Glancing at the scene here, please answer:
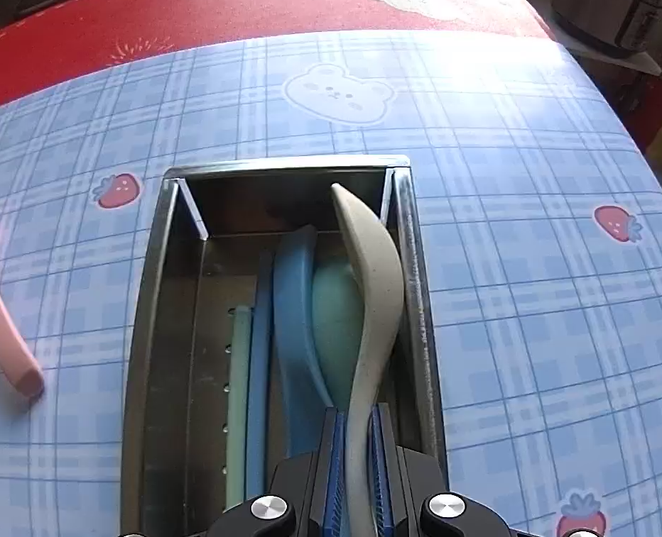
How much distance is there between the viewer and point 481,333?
17.3 cm

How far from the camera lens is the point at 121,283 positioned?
0.187 metres

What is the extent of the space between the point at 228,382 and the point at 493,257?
0.127m

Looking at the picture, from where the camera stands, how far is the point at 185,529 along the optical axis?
0.428 ft

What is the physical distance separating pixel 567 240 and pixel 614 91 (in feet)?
4.611

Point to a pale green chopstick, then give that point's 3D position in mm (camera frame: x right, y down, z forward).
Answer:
(240, 388), at (-34, 44, 155)

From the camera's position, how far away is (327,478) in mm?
84

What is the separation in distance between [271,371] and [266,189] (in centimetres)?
7.1

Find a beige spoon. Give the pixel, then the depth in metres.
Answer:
(372,286), 0.130 metres

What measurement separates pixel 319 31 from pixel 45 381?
0.922 ft

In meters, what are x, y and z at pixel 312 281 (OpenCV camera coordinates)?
(-0.007, 0.005, 0.162)

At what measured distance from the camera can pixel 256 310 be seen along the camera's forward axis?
169 millimetres

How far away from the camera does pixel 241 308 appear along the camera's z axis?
173mm

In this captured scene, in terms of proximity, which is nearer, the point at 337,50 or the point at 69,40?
the point at 337,50

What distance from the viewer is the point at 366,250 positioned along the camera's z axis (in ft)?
0.438

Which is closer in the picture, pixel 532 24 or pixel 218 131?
pixel 218 131

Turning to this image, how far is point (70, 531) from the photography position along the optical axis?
5.17 inches

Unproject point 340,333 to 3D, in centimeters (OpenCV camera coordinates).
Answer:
(0.3, 2.2, 14.8)

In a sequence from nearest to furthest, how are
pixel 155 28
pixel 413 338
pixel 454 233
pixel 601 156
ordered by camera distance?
pixel 413 338 → pixel 454 233 → pixel 601 156 → pixel 155 28
